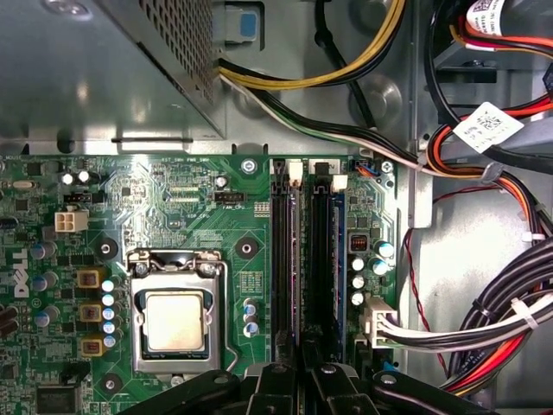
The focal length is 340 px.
Operator: Does pixel 234,220 sit beyond the 99 mm mark from the camera? True or false?
Robot: true
Operator: Quick check: how far is pixel 530,29 from the green motherboard @ 174,199 in mm?
Robot: 177 mm
Operator: Please report the distance between the lens and the green motherboard @ 174,199. I need it in mm.
Robot: 181 mm
Operator: What is the depth separation between pixel 492,28 and pixel 453,156, the farther of the two in mm?
Robot: 29 mm
